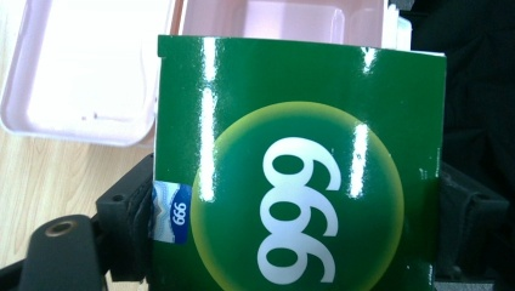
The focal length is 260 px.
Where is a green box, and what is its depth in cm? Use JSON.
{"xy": [299, 136], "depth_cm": 7.1}
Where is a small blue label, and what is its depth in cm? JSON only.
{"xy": [173, 193], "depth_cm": 7.2}
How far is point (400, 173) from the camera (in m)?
0.071
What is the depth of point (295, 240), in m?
0.071
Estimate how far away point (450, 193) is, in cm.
6.9
